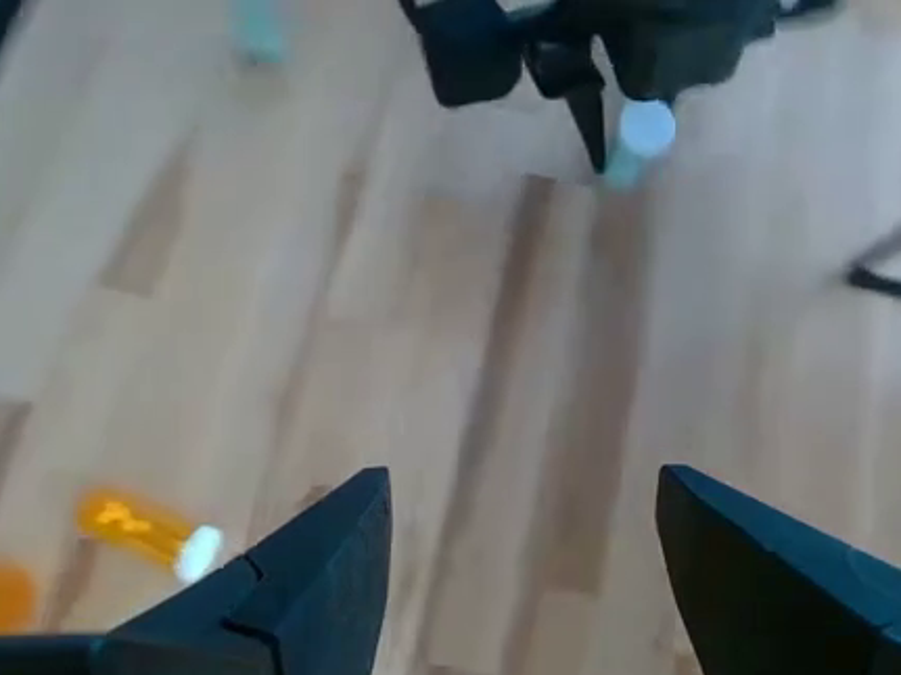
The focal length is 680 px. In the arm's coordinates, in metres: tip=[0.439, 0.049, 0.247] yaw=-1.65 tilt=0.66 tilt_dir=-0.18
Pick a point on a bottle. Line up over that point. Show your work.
Bottle: at (644, 130)
Spot straight below the gripper: (458, 558)
Offset right in the image ≈ 0.088 m
Offset up in the image ≈ 0.206 m
Image right, in the arm's axes = (cos(yaw), sin(yaw)) = (cos(-1.65), sin(-1.65)) = (-0.079, -0.997)
Image up, in the arm's axes = (-sin(yaw), cos(yaw)) = (0.997, -0.079)
Move = offset right * image right + offset up * image up = 0.088 * (-0.079, -0.997) + 0.206 * (0.997, -0.079) = (0.198, -0.104) m
New position = tip + move = (0.439, 0.049) + (0.198, -0.104) = (0.637, -0.055) m
Length of the move = sqrt(0.198^2 + (-0.104)^2) = 0.224 m
Lined up to begin with (within 0.02 m)? 0.224 >= 0.02, so no
